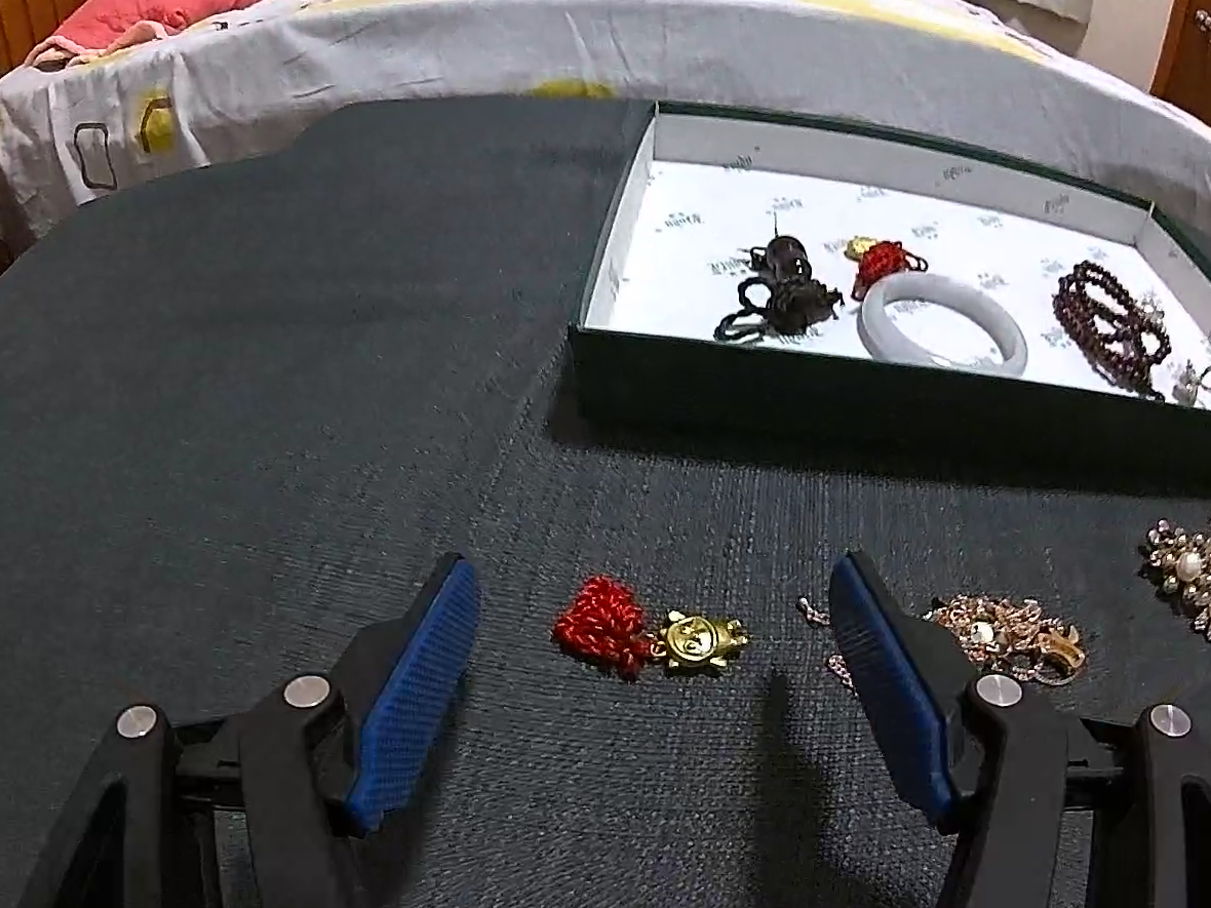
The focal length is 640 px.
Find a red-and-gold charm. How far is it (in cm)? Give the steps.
Pixel: (647, 634)
Endpoints: (565, 609), (727, 664)
Size in pixels = √((727 − 565)² + (664 − 609)²) = 171 px
True size ≈ 3.9 cm
Depth = focal length × true size / size in pixels = 640 × 3.9 / 171 = 14.6 cm
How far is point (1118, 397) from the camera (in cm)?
15.6
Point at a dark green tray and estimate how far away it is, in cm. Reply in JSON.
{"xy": [913, 417], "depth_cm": 17.2}
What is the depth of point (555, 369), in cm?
20.6
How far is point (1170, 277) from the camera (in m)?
0.28
